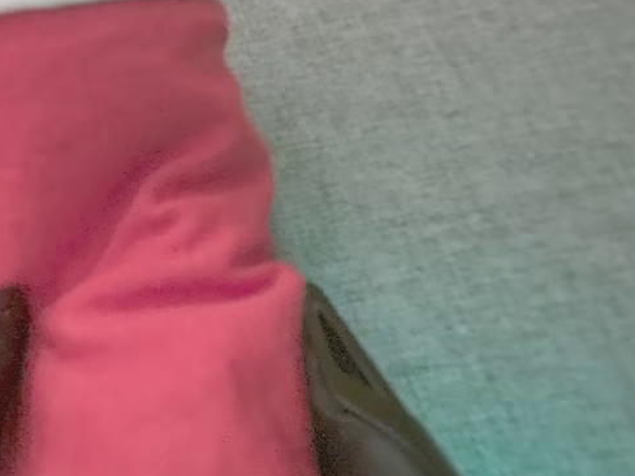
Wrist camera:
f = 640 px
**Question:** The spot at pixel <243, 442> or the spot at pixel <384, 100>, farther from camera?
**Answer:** spot at pixel <384, 100>

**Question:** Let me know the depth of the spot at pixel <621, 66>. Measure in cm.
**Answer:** 13.5

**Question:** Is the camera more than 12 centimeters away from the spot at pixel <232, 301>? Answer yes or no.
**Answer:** No

